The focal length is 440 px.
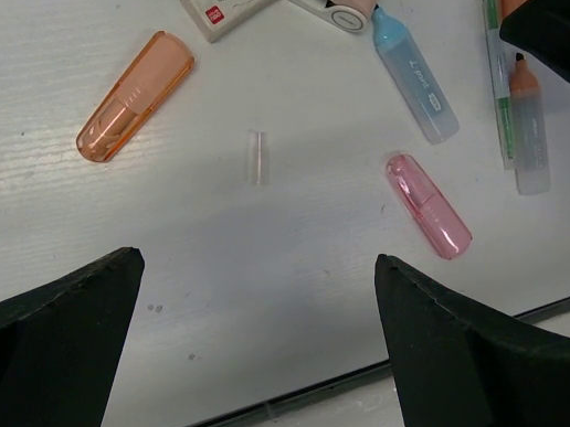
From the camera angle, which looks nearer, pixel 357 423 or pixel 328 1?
pixel 328 1

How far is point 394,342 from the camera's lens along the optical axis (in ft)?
0.412

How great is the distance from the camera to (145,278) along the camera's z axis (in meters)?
0.263

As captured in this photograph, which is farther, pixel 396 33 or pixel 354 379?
pixel 354 379

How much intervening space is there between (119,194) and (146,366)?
0.109m

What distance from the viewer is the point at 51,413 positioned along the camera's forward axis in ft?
0.300

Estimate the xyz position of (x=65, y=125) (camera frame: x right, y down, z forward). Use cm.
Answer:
(-12.5, -5.0, 24.2)

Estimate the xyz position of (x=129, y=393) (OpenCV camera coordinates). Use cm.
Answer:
(-9.7, 11.3, 26.7)

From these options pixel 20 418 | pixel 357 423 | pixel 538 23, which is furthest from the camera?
pixel 357 423

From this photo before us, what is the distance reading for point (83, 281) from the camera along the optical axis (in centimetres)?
10.9

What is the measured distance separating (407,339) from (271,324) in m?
0.183

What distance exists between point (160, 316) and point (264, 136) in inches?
5.12

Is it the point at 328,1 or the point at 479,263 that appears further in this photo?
the point at 479,263

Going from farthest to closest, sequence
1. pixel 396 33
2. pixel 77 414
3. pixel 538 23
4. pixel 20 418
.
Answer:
pixel 396 33 > pixel 538 23 > pixel 77 414 > pixel 20 418

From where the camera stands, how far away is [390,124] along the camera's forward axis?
297 millimetres

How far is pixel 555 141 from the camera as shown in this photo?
1.105 ft

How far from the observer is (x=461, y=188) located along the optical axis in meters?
0.318

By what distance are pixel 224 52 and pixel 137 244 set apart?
12.8 cm

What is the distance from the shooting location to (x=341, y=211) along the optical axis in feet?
0.964

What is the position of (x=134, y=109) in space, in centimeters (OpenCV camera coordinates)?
(-8.5, -5.8, 24.0)

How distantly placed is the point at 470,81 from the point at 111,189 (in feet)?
0.835

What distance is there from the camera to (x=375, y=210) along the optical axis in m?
0.301

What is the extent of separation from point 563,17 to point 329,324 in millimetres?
226
